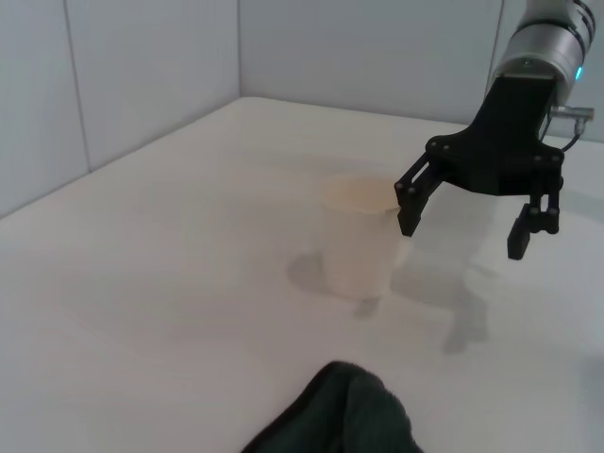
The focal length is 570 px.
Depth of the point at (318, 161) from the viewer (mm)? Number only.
694
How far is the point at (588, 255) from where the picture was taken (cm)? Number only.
51.9
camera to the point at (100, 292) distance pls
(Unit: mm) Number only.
437
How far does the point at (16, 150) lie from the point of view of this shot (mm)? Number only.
529
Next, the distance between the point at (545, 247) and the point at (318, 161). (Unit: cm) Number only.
27.8
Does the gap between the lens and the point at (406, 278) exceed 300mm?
yes
